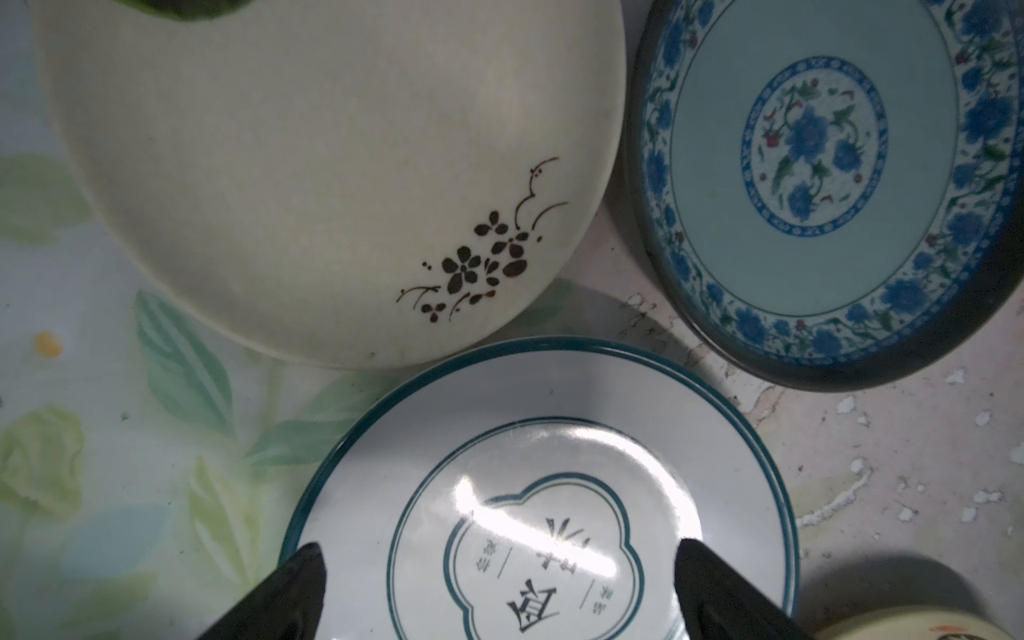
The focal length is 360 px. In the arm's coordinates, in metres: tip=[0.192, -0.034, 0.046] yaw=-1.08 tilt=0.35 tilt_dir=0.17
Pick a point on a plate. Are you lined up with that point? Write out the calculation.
Plate: at (499, 510)
Going straight down, the gripper lands at: (489, 476)
Error right in the picture ≈ 0.003 m
Error up in the picture ≈ -0.013 m
Picture right, in the arm's axes = (cos(yaw), sin(yaw)) = (cos(-1.08), sin(-1.08)) = (0.471, -0.882)
Picture up, in the arm's axes = (-sin(yaw), cos(yaw)) = (0.882, 0.471)
Move = error right × picture right + error up × picture up = 0.003 × (0.471, -0.882) + (-0.013) × (0.882, 0.471) = (-0.010, -0.009) m
Goal = tip + move = (0.192, -0.034) + (-0.010, -0.009) = (0.182, -0.043) m
Distance to move = √((-0.010)² + (-0.009)²) = 0.013 m
Lined up (within 0.02 m)? 0.013 < 0.02, so yes
